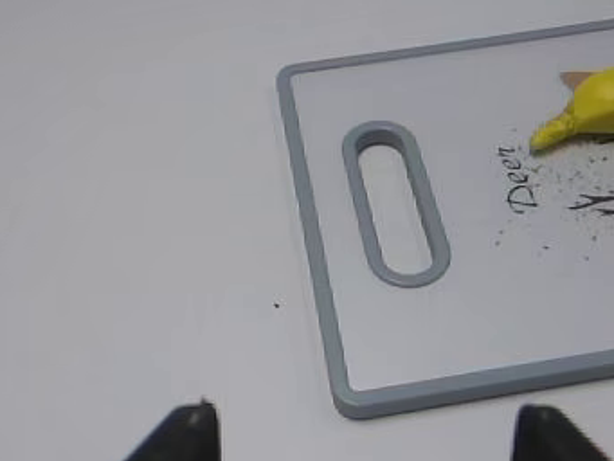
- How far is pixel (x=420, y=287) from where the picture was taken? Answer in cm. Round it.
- 41 cm or so.
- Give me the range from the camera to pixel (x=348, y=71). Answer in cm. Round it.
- The camera is 51 cm from pixel (x=348, y=71).
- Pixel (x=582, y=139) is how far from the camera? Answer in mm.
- It's 457 mm away.
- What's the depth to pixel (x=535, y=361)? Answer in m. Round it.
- I'd say 0.38 m.
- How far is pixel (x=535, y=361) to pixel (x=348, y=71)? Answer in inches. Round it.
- Around 8 in, point to point.
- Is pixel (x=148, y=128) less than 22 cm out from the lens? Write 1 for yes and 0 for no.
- 0
